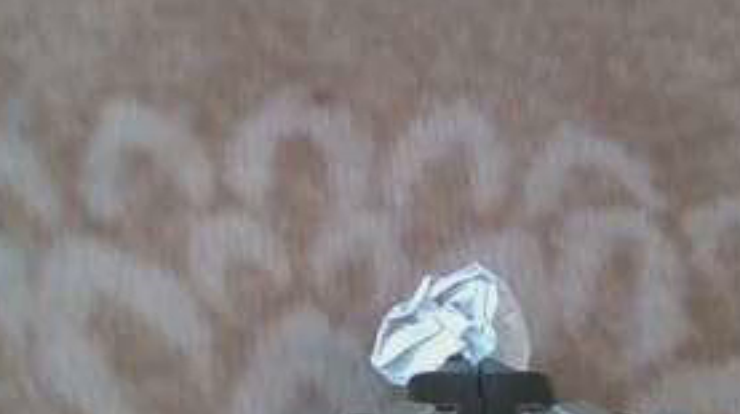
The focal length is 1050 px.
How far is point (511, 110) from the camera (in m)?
0.32
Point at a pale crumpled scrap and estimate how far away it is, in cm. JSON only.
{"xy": [447, 313], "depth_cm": 23.4}
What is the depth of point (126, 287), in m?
0.25
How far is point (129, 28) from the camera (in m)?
0.33
